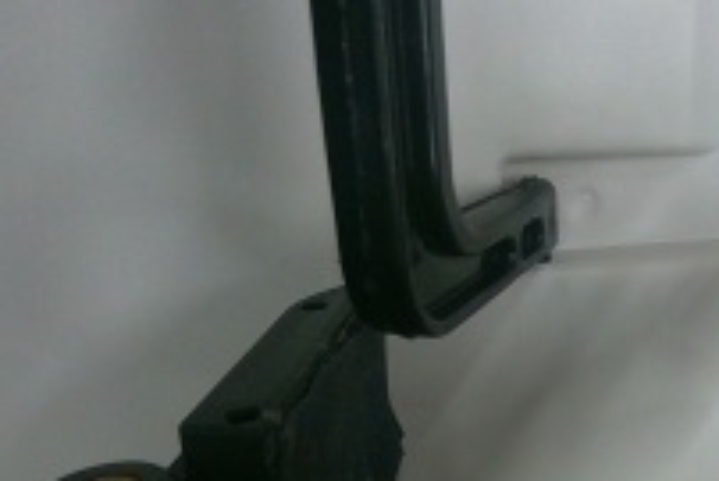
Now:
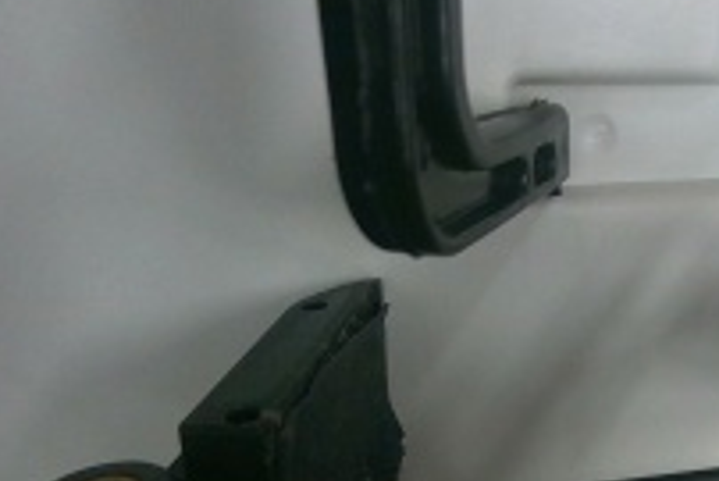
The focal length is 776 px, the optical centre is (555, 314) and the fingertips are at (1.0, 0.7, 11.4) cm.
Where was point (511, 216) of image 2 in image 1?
[501, 290]
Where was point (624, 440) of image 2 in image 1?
[615, 478]
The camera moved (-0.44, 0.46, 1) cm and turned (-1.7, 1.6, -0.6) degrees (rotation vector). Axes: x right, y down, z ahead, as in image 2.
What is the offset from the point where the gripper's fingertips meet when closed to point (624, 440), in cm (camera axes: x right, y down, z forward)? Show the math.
In image 1: (615, 478)
Lens distortion: small
Without the rotation = (615, 478) rotated by (1.7, -1.6, 0.6) degrees = (591, 454)
Parallax in x = 591 - 624 = -33 px
Pixels from centre = 591 - 555 = 36 px
Depth = (focal length × move right - pixels from centre × move ahead) / parallax = (776 × (-0.44) - 36 × 1) / (-33) = (-341.44 - 36) / (-33) = -377.44 / (-33) = 11.4 cm
Right of the camera = (x - centre x) × depth / focal length = (624 - 555) × 11.4 / 776 = 1.0 cm
Down from the camera = (y - centre y) × depth / focal length = (440 - 314) × 11.4 / 776 = 1.9 cm
Offset = (right, down, depth) - fingertips = (1.0, 1.9, 11.4) - (1.0, 0.7, 11.4) = (0.0, 1.2, 0.0) cm
Between the fingers? maybe
